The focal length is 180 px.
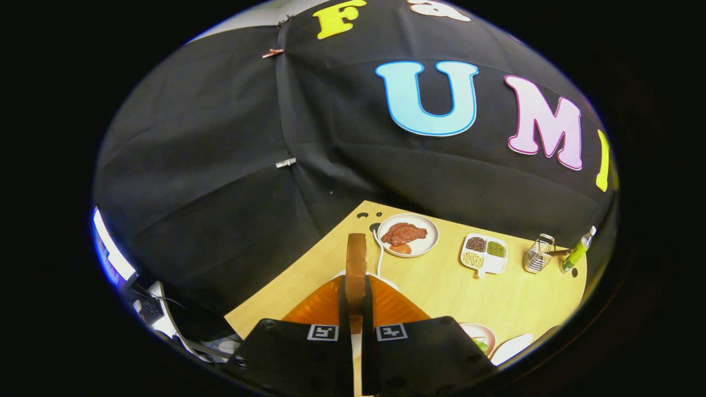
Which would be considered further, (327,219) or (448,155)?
(327,219)

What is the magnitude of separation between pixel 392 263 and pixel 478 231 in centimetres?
35.9

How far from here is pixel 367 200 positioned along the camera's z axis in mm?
873

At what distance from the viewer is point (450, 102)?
0.417 metres

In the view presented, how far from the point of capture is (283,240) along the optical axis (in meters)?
0.876

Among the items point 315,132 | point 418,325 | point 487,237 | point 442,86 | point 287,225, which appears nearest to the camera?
point 418,325

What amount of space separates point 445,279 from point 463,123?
0.530 m

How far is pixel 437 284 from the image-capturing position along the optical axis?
405mm

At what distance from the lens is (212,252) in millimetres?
581

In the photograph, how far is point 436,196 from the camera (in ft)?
2.137

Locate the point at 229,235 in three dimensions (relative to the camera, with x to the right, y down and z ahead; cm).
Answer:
(-56.8, 14.8, 64.2)

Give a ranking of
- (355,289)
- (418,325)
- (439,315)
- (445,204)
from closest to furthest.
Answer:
(418,325)
(355,289)
(439,315)
(445,204)

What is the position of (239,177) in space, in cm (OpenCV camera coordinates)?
(-50.2, -13.9, 64.2)

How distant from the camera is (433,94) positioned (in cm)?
42.7

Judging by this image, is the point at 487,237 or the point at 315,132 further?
the point at 315,132

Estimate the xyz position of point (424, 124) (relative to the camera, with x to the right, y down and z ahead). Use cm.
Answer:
(22.1, -30.7, 51.3)

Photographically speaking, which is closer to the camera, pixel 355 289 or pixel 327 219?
pixel 355 289

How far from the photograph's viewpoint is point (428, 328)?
0.202 feet

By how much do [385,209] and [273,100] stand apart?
31.03 inches

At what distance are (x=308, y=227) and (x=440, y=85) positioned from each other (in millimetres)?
984

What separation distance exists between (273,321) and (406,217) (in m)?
0.621

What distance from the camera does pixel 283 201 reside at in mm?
840

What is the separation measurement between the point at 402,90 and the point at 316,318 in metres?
0.668
